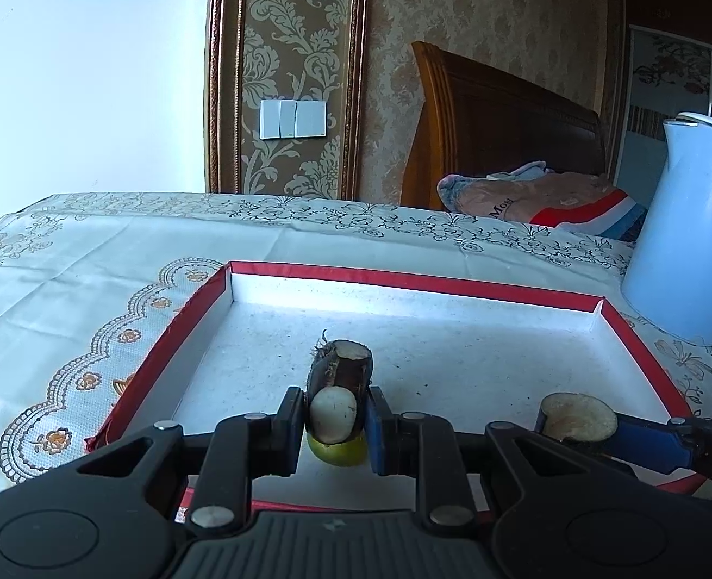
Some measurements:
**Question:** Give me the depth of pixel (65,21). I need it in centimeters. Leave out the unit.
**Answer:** 51.2

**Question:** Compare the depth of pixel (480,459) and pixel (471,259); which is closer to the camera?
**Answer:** pixel (480,459)

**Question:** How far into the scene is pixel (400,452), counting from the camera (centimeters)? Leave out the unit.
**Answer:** 9.7

